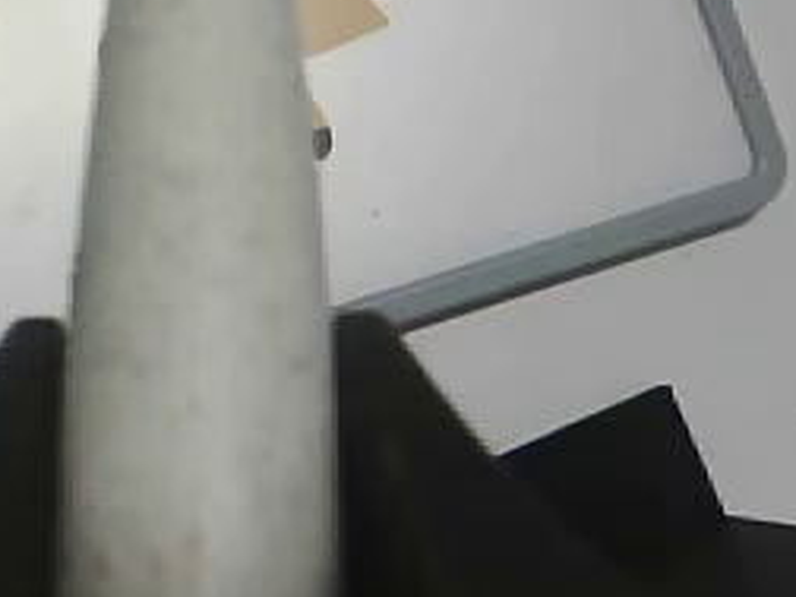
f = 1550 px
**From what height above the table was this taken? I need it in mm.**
~332 millimetres

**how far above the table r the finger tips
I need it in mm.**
~209 millimetres

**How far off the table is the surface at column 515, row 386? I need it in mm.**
~0 millimetres

